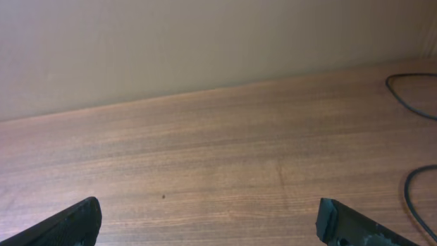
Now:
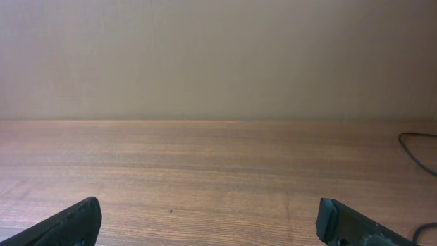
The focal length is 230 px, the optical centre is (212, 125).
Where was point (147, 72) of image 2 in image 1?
[115, 50]
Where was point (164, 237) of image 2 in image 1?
[160, 225]
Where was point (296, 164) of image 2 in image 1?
[285, 126]
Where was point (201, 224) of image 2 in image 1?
[196, 205]
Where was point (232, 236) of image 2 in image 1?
[228, 212]
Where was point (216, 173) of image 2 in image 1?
[205, 148]
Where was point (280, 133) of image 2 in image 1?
[266, 95]
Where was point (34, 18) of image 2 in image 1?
out of view
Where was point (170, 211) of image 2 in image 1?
[163, 197]
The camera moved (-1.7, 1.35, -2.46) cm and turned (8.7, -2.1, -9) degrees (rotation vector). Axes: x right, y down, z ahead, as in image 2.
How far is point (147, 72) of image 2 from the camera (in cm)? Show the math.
Same point in image 1: (115, 50)
Lens distortion: small
Corrected for the turn = (115, 50) rotated by (-8.7, 2.1, 9) degrees = (138, 75)
Shift in x = 138 − 147 = -9 px, too small to triangulate
Estimated depth ≈ 62.0 cm
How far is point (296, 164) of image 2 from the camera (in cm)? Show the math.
Same point in image 1: (285, 126)
Lens distortion: small
Corrected for the turn = (285, 126) rotated by (-8.7, 2.1, 9) degrees = (292, 174)
Shift in y = 174 − 164 = 10 px
Pixels from centre = 174 − 125 = 49 px
Depth = (focal length × move down − pixels from centre × move ahead) ÷ shift = (230 × 1.35 − 49 × (-2.46)) ÷ 10 = (310.5 − (-120.54)) ÷ 10 = 431.04 ÷ 10 = 43.1 cm
